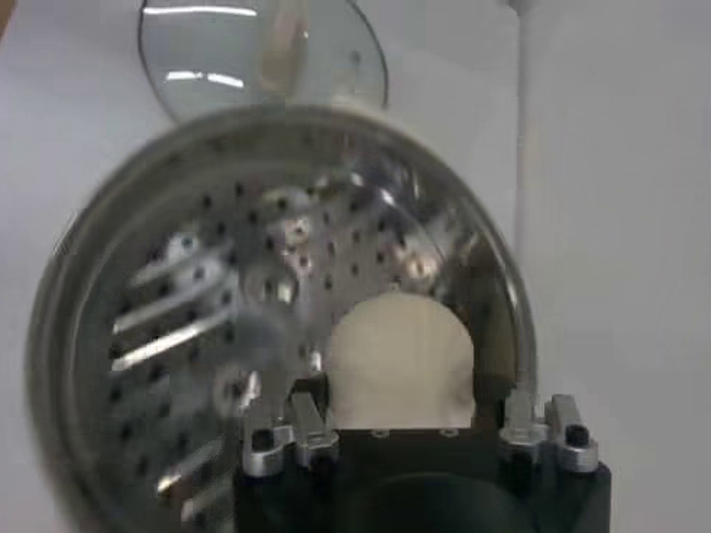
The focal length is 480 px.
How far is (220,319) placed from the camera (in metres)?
0.327

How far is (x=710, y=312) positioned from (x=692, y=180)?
5.26 inches

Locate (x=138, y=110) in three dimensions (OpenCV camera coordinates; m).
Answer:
(-0.220, -0.158, 0.497)

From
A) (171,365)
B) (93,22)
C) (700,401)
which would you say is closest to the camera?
(171,365)

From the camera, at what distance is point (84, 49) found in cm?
49.4

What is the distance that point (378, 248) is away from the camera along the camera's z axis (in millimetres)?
381

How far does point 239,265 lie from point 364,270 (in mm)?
94

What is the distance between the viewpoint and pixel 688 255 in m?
0.436

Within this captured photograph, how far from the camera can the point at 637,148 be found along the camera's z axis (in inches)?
20.25

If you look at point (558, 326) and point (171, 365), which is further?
point (558, 326)

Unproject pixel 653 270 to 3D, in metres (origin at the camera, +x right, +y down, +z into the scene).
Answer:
(0.303, 0.004, 0.465)

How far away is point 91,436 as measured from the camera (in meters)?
0.272

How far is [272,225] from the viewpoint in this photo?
357 millimetres

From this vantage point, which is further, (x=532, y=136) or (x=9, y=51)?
(x=532, y=136)

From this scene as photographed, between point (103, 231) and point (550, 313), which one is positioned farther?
point (550, 313)

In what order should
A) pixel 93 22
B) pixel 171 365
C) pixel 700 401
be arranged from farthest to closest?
pixel 93 22 > pixel 700 401 > pixel 171 365

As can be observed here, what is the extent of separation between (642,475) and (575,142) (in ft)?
1.303

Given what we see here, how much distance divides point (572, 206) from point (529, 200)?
0.227ft

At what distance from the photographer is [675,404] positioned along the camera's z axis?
408mm

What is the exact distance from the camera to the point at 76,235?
0.813 ft

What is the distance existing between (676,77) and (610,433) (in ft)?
1.248

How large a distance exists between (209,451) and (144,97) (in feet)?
1.222

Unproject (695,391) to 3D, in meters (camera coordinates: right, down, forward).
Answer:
(0.298, 0.110, 0.397)
